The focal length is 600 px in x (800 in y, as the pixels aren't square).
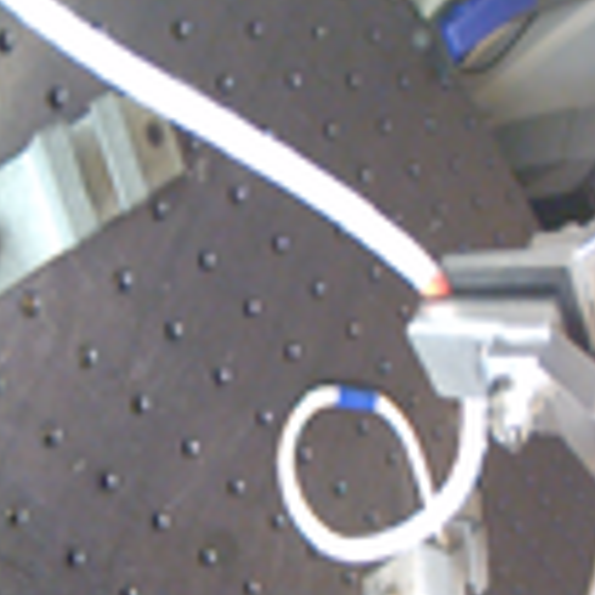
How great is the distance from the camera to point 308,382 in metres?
0.266

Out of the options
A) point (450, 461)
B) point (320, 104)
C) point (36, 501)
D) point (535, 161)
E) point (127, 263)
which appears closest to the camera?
point (36, 501)

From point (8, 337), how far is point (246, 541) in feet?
0.382

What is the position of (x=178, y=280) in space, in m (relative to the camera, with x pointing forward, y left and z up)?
(0.230, 0.046, 0.005)

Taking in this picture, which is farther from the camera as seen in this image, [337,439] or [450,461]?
[450,461]

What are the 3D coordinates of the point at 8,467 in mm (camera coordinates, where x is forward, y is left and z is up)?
(191, 100, -43)

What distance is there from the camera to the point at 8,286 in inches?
7.44

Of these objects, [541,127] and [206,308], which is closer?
[206,308]

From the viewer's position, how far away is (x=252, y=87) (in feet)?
0.818

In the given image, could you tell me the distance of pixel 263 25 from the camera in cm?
25.2

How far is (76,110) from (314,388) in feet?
0.442

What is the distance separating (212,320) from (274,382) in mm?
36

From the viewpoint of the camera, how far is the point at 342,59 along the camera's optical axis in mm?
278

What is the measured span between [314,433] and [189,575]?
0.074 meters

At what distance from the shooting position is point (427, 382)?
1.018ft

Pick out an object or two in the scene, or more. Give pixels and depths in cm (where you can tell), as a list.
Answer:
- cable [240,138]
- metal clip [422,592]: 30.4 cm
- black board [155,501]: 22.3 cm
- blue band [359,405]

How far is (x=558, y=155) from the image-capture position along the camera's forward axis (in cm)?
83.6

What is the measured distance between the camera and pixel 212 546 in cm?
23.7
